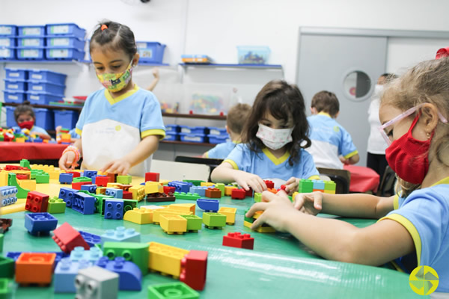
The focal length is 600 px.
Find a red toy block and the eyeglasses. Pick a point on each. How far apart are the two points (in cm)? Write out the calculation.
Red toy block: pixel (194, 269), depth ≈ 61.1 cm
Eyeglasses: pixel (402, 117), depth ≈ 94.7 cm
Gap across the image ≈ 35.5 cm
Depth gap = 94.7 - 61.1 = 33.6 cm
Total distance = sqrt(gap across the image^2 + depth gap^2) = sqrt(35.5^2 + 33.6^2) = 48.9 cm
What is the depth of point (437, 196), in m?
0.81
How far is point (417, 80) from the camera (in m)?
0.92
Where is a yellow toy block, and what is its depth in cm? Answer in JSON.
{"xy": [165, 259], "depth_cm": 63.3}
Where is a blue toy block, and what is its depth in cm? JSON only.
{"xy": [123, 273], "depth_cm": 59.0}
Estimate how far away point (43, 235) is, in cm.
74.8
